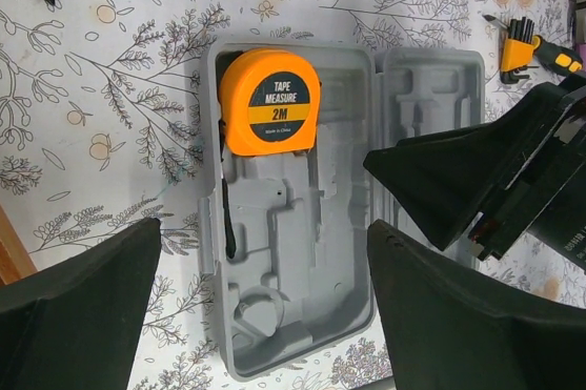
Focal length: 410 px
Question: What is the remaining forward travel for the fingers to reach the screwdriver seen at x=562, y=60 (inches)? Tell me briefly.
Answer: 10.6 in forward.

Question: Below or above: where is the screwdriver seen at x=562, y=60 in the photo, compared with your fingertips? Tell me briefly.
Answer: In the photo, the screwdriver seen at x=562, y=60 is above the fingertips.

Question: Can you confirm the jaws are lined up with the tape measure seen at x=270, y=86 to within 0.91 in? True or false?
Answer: true

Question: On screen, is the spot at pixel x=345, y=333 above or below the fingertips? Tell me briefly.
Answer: The spot at pixel x=345, y=333 appears below the fingertips in the image.

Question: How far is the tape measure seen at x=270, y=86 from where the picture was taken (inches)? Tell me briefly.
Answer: Close to 8.6 in.

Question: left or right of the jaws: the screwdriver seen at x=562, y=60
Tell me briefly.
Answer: It's right for the screwdriver seen at x=562, y=60.

